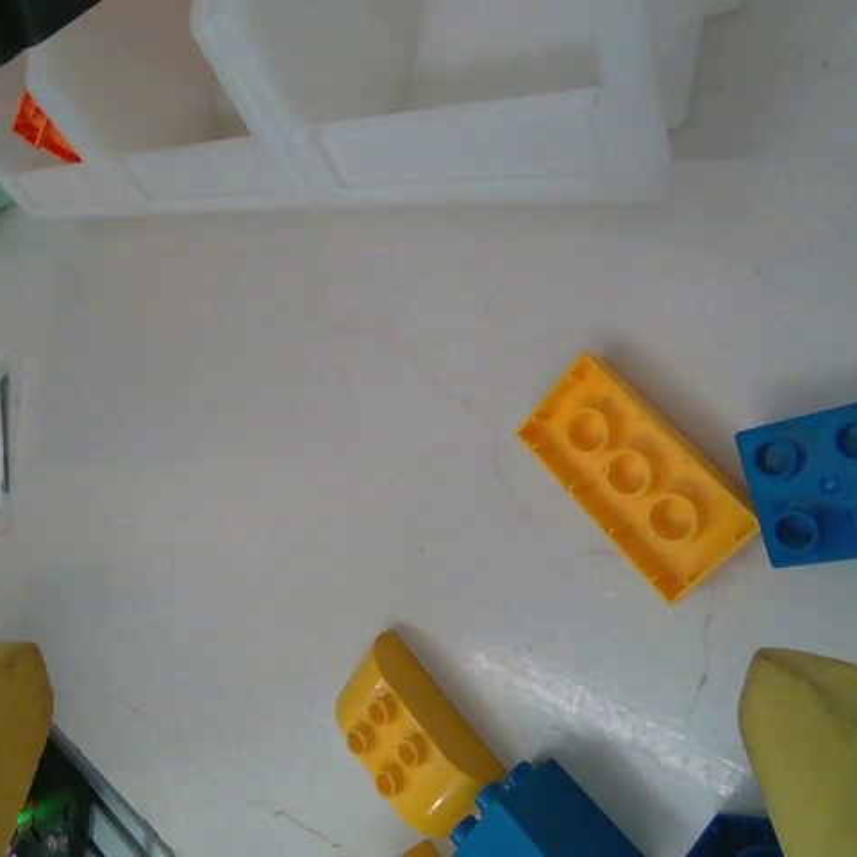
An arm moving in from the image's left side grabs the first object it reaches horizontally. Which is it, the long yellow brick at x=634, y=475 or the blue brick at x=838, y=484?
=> the long yellow brick
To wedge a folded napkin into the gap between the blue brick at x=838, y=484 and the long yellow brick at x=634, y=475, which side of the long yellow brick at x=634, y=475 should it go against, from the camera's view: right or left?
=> right
